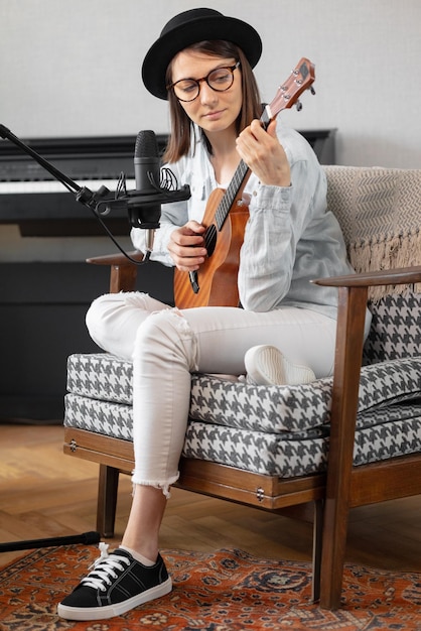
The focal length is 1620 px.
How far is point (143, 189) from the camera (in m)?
2.60
